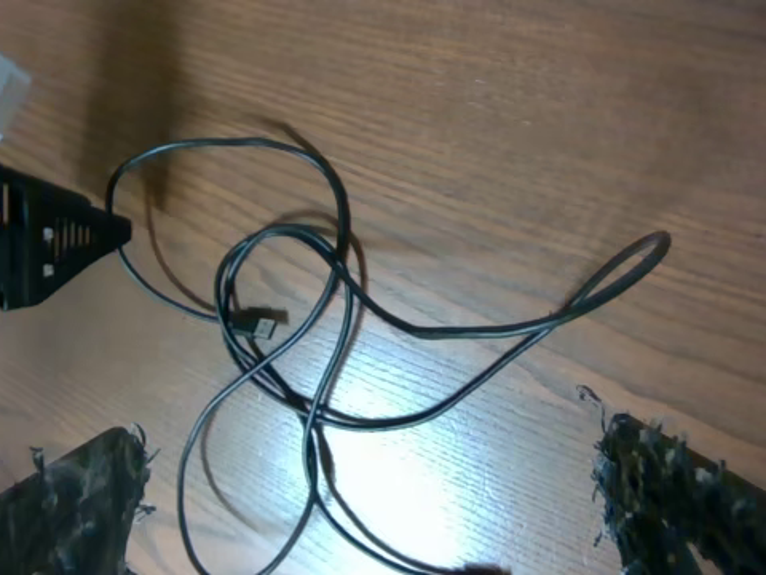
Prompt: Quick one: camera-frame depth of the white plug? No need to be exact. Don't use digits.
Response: two hundred forty-seven millimetres

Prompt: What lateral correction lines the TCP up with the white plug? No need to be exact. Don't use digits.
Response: left by one hundred seventy-two millimetres

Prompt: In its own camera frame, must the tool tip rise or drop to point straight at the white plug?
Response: up

